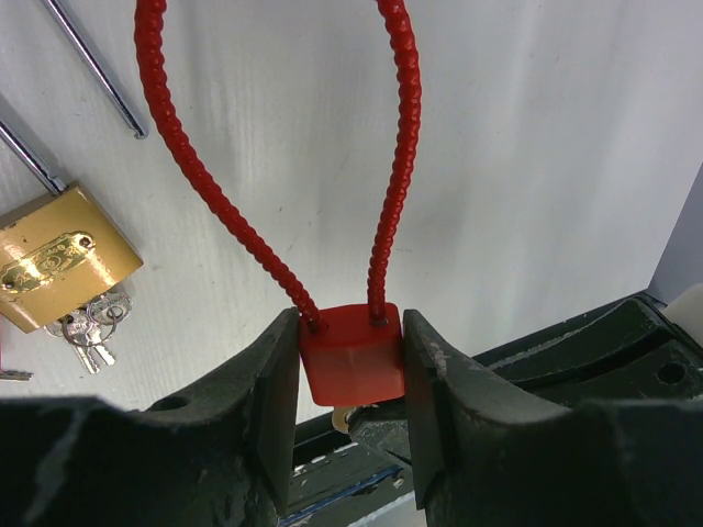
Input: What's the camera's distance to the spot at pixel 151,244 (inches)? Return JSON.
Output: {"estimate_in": 8.2}
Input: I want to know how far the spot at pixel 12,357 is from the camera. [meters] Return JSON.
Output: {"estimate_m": 0.200}
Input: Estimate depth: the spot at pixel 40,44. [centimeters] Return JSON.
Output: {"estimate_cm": 15.7}
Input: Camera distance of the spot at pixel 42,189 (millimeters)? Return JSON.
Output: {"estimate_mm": 176}
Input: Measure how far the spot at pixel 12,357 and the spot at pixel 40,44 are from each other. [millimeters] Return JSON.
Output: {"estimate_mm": 140}
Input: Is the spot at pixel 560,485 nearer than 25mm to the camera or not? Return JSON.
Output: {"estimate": false}
